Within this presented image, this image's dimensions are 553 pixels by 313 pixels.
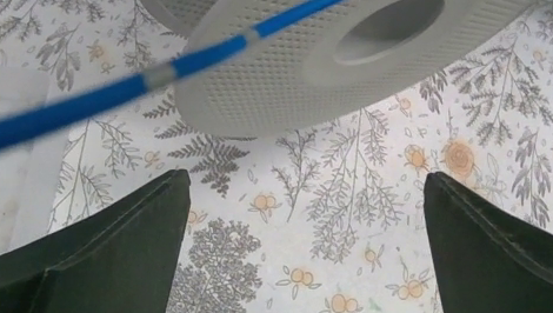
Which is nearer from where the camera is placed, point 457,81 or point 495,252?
point 495,252

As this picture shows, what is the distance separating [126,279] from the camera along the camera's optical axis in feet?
0.344

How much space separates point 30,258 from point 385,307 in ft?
1.097

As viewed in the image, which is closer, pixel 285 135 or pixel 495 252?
pixel 495 252

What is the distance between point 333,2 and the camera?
16.7 cm

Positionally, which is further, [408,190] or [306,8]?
[408,190]

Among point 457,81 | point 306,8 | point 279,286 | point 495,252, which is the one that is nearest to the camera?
point 495,252

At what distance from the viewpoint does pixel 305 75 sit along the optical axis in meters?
0.226

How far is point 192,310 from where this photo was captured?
370 millimetres

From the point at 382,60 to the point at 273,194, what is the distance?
17.4 centimetres

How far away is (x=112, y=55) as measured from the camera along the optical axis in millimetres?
412

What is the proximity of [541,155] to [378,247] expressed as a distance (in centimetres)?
17.4

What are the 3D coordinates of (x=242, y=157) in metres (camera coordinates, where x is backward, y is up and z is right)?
(-0.403, 0.000, -0.025)

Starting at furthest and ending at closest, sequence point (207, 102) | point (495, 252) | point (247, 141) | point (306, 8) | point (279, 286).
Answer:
point (247, 141), point (279, 286), point (207, 102), point (306, 8), point (495, 252)

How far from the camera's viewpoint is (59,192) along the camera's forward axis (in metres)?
0.381

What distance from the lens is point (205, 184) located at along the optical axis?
39.4 cm

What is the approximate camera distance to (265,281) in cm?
38.0

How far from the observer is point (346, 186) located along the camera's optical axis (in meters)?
0.405

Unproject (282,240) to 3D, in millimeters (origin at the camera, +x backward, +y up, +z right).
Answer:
(-389, -63, 6)

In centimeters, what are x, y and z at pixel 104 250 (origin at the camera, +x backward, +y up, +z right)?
(-9.4, -1.6, -3.0)

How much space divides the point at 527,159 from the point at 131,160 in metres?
0.331

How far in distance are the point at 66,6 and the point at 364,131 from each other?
0.872 ft

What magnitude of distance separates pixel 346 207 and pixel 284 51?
0.228m
